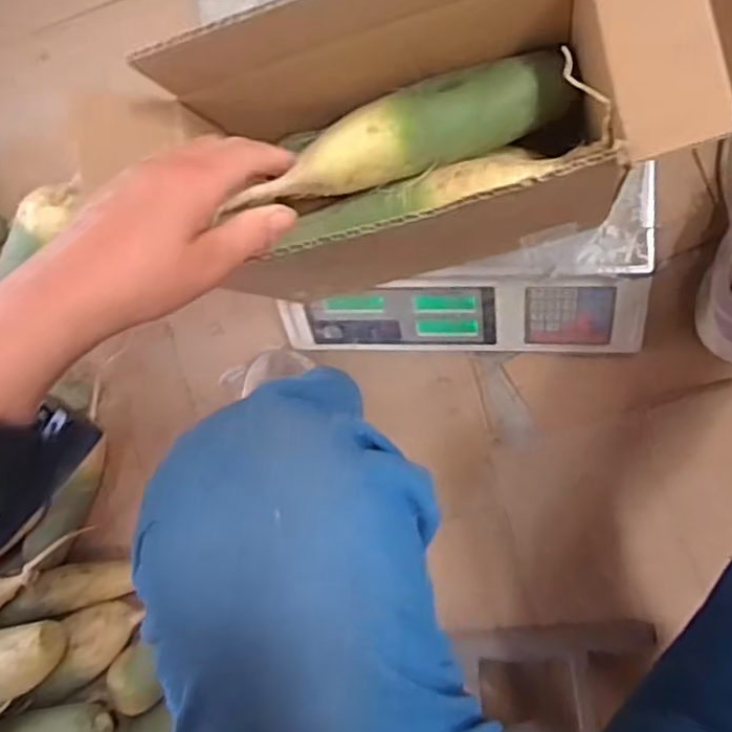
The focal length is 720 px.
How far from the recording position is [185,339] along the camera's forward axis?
0.76m

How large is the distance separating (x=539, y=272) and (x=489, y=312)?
75 mm

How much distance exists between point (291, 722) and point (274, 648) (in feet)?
0.11

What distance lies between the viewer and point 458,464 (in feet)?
2.37

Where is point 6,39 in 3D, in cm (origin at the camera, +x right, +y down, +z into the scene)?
(-37.5, -35.0, 77.0)

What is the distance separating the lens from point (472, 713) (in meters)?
0.43

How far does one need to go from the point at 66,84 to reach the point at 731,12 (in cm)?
67.3

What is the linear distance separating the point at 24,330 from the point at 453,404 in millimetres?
479

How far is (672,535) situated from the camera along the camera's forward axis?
67.2 cm

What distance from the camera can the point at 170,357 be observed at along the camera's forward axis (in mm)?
758

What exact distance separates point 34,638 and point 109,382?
0.784 ft

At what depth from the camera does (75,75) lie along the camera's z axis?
0.77 m

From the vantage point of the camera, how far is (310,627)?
0.27 meters

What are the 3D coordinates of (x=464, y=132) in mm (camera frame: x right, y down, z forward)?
(71, -166, 490)

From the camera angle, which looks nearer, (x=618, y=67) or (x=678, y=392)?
(x=618, y=67)

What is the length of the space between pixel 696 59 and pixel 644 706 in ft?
1.25

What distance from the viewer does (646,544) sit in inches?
26.78

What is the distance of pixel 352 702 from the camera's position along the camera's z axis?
0.29 metres

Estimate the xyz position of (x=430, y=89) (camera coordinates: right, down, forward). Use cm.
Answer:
(4.7, -19.3, 48.2)
